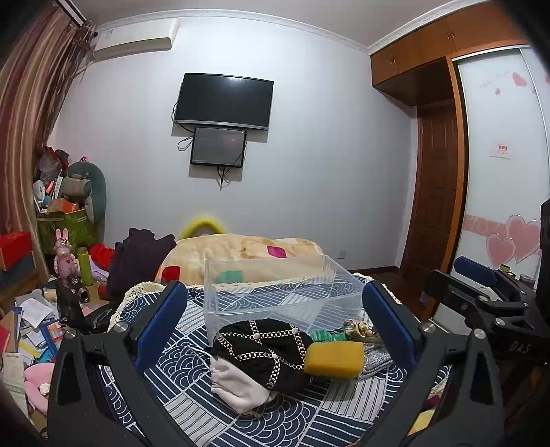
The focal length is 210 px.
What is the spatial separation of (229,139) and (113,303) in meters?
1.299

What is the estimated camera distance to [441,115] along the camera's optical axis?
152.2cm

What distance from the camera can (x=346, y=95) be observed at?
1686mm

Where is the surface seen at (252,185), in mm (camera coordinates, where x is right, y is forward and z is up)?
(-181, 1647, 290)

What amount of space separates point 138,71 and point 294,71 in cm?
138.2

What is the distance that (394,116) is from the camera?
188.1cm

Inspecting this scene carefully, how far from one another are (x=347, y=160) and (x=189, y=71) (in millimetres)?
1607

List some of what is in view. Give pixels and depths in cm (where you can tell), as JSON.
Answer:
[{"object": "wardrobe", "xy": [498, 155]}, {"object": "white pouch", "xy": [237, 389], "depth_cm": 16.7}, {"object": "blue patterned cloth", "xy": [193, 406]}, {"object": "green bottle", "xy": [84, 266]}, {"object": "clear plastic box", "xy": [285, 292]}, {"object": "beige blanket", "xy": [241, 254]}]

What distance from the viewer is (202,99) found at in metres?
1.333

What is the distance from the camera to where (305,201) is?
5.875 ft

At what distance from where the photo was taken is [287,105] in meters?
1.574

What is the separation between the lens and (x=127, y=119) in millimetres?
1247

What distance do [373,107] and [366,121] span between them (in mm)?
220

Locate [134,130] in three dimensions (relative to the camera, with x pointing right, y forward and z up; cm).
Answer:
(-111.9, 128.8, 73.1)

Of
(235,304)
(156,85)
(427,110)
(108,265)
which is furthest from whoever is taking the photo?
(427,110)

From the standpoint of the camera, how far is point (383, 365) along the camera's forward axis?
0.680ft

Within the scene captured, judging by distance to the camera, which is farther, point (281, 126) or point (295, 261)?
point (281, 126)

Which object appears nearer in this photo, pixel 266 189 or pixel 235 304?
pixel 235 304
